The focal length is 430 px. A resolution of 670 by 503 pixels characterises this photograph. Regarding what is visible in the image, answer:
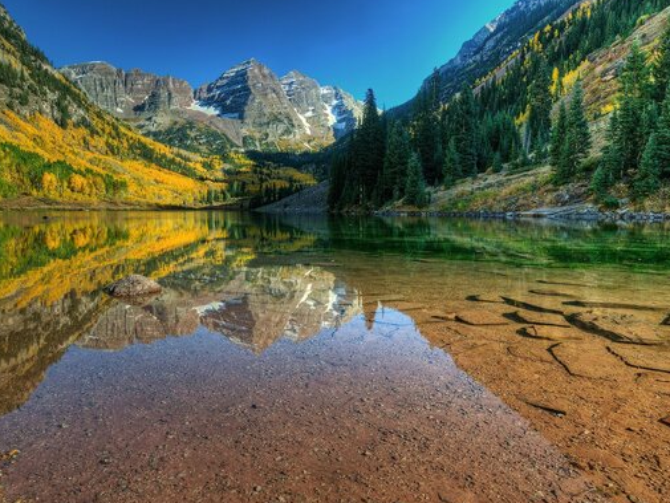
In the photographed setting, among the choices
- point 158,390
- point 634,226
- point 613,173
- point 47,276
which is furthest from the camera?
point 613,173

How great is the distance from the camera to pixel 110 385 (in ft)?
26.1

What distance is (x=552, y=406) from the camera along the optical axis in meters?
6.65

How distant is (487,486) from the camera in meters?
4.80

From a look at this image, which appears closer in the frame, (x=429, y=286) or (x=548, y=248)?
(x=429, y=286)

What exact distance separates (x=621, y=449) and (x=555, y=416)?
1.02 m

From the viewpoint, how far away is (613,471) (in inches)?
195

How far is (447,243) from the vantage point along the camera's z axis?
104 ft

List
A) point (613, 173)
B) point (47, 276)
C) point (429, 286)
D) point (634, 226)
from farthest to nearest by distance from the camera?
point (613, 173), point (634, 226), point (47, 276), point (429, 286)

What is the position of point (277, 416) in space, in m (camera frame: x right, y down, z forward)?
(-0.86, 2.50, 6.60)

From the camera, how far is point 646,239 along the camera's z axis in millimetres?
30499

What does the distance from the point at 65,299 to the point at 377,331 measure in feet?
35.7

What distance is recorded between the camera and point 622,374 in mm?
7722

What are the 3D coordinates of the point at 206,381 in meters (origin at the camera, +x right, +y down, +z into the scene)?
(-2.37, 2.40, 8.08)

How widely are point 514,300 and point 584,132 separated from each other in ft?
226

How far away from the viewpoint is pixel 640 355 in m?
8.57

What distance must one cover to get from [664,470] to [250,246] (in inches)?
1266

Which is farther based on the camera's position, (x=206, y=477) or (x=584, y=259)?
(x=584, y=259)

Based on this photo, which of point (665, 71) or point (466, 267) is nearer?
point (466, 267)

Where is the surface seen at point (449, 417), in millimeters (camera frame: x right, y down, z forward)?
(1734, 2514, 6484)

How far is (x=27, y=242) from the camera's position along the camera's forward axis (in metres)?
35.3

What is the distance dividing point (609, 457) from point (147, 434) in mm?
6082

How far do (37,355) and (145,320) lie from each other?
10.0ft
